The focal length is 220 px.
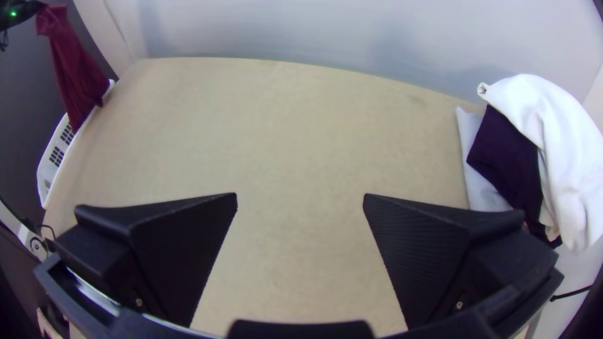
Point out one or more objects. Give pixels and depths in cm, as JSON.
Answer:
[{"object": "pale cloth", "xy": [481, 195], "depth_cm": 21.2}]

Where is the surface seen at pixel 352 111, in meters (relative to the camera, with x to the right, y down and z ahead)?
(0.081, -0.052, 0.339)

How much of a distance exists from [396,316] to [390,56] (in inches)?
19.98

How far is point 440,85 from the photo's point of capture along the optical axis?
45.3 cm

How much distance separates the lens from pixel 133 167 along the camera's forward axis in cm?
32.3

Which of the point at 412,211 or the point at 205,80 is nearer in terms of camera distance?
the point at 412,211

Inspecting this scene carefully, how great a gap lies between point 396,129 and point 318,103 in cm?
13.4

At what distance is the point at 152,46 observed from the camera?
0.701 m

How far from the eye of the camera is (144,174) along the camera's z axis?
0.312 m

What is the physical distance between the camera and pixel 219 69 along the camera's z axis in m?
0.447

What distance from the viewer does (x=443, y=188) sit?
25.1cm

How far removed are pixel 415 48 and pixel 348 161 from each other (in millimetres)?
332

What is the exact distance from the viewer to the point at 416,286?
5.7 centimetres

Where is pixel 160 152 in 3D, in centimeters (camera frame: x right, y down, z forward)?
(-26.1, 1.6, 33.6)

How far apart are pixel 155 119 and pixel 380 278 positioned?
0.493 meters

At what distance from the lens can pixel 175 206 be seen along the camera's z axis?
6.2cm

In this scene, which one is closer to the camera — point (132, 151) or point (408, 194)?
point (408, 194)
